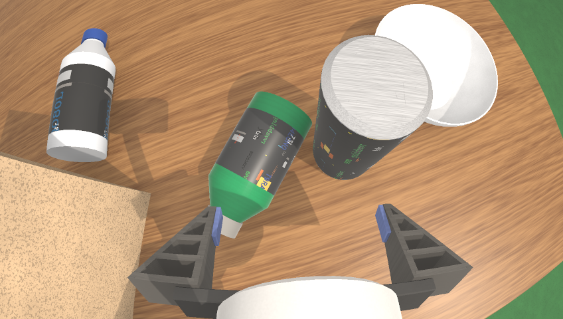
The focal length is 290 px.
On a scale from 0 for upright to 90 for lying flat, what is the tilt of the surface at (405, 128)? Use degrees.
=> 45
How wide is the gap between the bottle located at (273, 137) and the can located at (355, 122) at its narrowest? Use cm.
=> 0.5
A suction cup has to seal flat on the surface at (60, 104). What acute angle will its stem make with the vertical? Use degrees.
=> 1
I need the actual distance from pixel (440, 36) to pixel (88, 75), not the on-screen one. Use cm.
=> 34.5
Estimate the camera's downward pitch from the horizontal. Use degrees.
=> 78
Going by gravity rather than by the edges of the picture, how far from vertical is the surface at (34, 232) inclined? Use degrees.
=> 0
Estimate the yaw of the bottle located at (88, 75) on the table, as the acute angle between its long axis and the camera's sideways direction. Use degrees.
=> 85
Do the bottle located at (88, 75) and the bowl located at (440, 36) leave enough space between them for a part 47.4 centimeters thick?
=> No
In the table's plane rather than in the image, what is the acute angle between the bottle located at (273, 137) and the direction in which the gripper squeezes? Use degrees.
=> 61
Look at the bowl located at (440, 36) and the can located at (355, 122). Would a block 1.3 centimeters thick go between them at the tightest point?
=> Yes
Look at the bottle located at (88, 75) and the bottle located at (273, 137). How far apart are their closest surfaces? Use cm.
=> 11.3
